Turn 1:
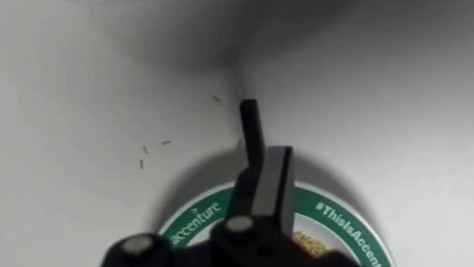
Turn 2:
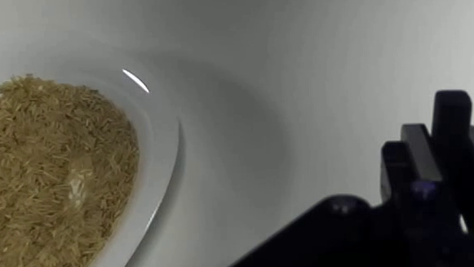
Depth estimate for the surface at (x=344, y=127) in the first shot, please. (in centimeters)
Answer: 37.4
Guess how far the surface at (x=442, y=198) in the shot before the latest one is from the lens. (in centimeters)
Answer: 36.6
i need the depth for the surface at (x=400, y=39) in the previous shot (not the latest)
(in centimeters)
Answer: 35.7
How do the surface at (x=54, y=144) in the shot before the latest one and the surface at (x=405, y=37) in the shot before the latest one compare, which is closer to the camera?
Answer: surface at (x=405, y=37) in the shot before the latest one
